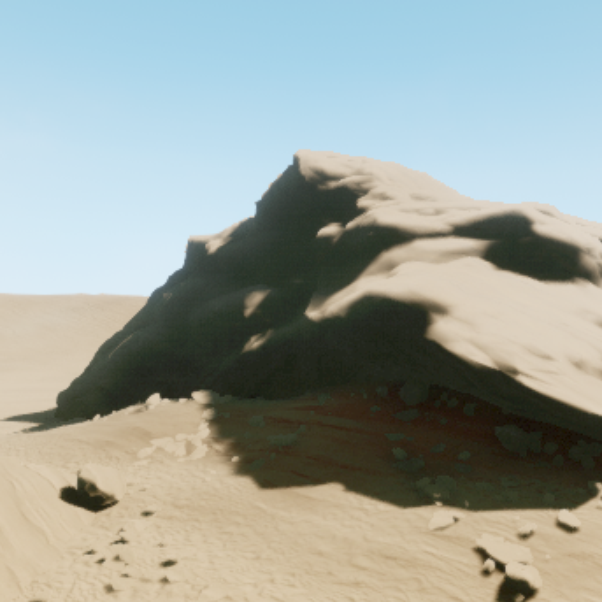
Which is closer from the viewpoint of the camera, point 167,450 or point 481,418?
point 481,418

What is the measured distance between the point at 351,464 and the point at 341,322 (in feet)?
27.1

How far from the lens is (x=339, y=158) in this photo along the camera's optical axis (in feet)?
151

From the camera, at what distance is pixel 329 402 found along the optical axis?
25.6 m

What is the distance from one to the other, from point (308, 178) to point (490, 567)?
3361 centimetres

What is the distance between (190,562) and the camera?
16.0 meters

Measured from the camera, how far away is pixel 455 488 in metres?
18.3

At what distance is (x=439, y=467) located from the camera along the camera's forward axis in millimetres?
19942

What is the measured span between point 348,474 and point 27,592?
1017 cm

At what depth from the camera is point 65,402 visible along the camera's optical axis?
4074cm

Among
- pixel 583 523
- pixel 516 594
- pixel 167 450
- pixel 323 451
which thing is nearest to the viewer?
pixel 516 594

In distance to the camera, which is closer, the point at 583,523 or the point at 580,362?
the point at 583,523

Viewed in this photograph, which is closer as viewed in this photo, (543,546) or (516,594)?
(516,594)

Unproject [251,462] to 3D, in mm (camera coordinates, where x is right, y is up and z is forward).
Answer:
(-1824, -6258, 22447)

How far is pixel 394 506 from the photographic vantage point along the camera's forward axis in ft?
58.4

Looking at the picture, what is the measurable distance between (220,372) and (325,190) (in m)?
16.7

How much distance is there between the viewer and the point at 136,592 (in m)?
14.3

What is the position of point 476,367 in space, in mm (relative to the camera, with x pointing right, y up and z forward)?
(6608, -2459, 20789)

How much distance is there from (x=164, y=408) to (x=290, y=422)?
26.9ft

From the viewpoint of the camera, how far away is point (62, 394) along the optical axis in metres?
41.1

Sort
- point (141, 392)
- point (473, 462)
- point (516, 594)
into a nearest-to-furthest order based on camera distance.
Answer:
point (516, 594) → point (473, 462) → point (141, 392)

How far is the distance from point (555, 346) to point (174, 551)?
15202mm

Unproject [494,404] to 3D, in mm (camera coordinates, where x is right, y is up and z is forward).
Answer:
(7854, -4141, 22536)
